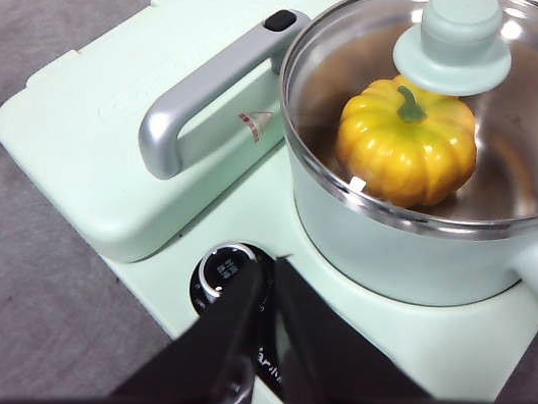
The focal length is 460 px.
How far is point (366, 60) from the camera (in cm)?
28.2
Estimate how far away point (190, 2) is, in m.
0.388
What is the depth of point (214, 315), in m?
0.090
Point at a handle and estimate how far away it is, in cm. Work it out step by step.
Location: (265, 42)
Edges: (144, 159), (292, 11)
Size in the image = sqrt((292 - 144)**2 + (159 - 11)**2) = 209 px
Actual size ~ 13.2 cm
Distance from the camera = focal length * actual size / size in the image = 460 * 13.2 / 209 = 29.1 cm
